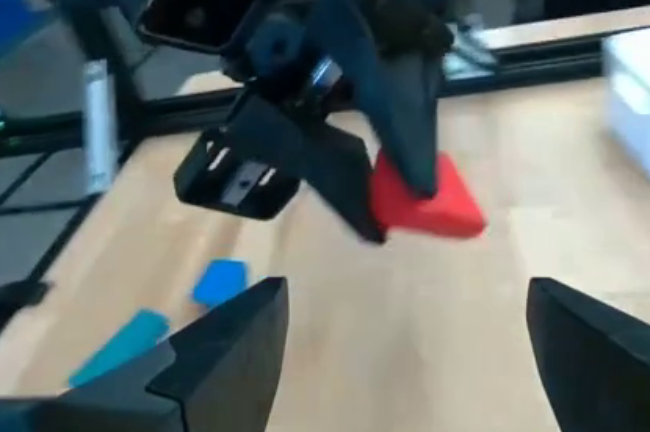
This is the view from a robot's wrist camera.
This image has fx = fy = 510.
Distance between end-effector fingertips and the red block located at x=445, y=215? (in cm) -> roughly 5.9 cm
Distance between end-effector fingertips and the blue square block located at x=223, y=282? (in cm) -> roughly 30.1 cm
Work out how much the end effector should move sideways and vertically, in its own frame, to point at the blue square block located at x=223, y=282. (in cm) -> left 11.4 cm / down 13.2 cm
